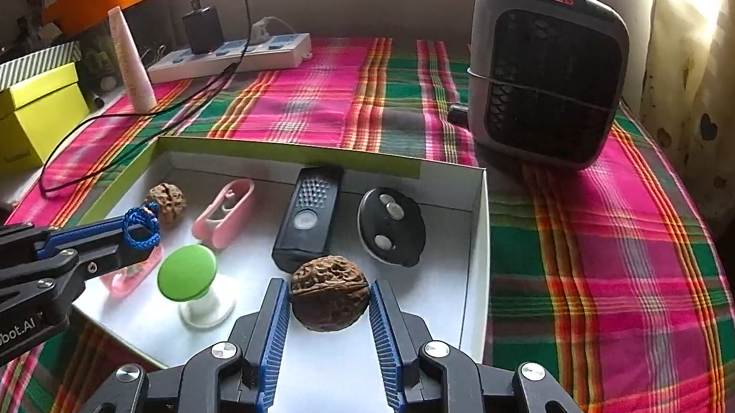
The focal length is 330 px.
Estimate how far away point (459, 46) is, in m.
0.402
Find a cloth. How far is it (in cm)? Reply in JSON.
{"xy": [593, 225], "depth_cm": 16.7}
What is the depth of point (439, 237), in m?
0.178
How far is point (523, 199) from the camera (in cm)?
19.1
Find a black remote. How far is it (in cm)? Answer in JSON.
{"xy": [303, 235], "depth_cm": 16.4}
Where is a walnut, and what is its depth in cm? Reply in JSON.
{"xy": [329, 289], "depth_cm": 11.1}
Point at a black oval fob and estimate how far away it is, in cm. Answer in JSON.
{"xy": [391, 225], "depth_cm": 16.7}
